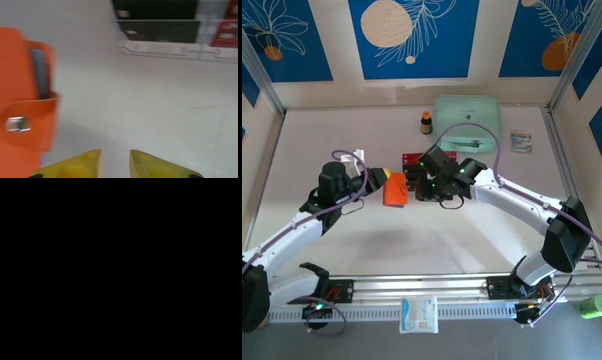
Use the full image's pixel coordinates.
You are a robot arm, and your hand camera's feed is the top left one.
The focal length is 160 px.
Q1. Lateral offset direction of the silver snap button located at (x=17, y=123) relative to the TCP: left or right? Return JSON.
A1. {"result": "left"}

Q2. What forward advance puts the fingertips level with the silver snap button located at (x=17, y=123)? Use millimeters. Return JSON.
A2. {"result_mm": 5}

